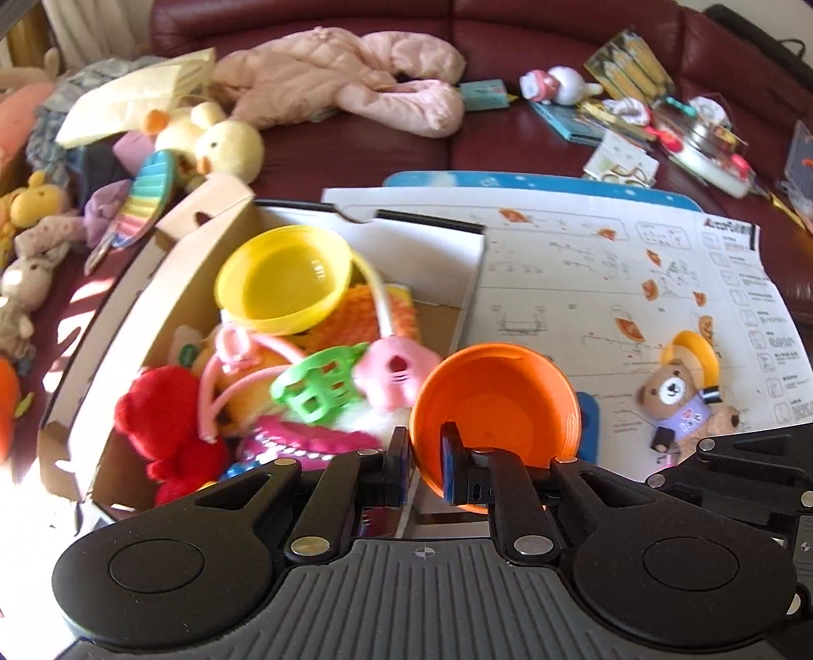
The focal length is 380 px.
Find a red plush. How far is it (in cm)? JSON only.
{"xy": [163, 411], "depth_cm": 21.0}
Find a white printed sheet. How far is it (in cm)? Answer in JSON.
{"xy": [610, 285], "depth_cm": 43.2}
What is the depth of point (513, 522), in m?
0.067
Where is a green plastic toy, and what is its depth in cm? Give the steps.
Location: (320, 386)
Opposite edges: (311, 354), (340, 409)
Size in the image = √((340 - 311)² + (409 - 354)²) = 62 px
Actual size ≈ 3.8 cm
Distance = focal length · actual size / size in the image = 380 · 3.8 / 62 = 23.3 cm
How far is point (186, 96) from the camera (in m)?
0.493
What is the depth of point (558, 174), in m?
0.601
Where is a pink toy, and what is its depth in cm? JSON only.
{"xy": [397, 371], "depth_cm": 24.2}
